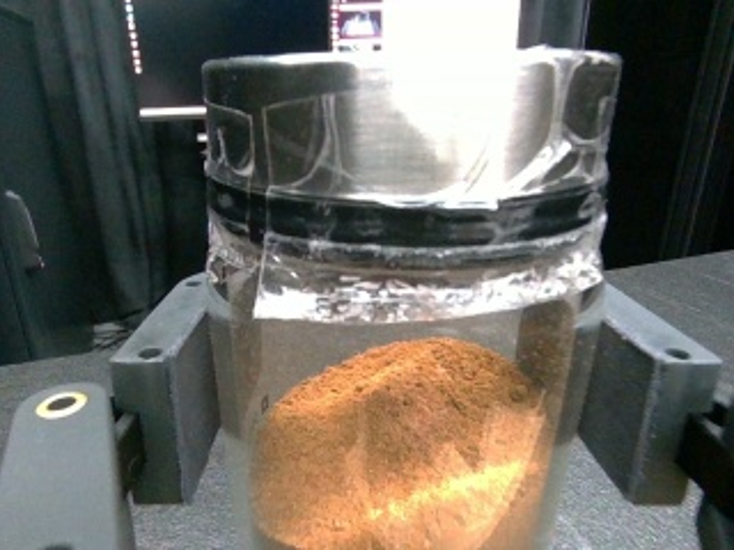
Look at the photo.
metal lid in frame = yes
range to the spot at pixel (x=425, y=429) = 6.5 cm
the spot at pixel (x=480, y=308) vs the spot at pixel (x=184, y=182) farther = the spot at pixel (x=184, y=182)
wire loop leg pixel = no wire loop leg in this image
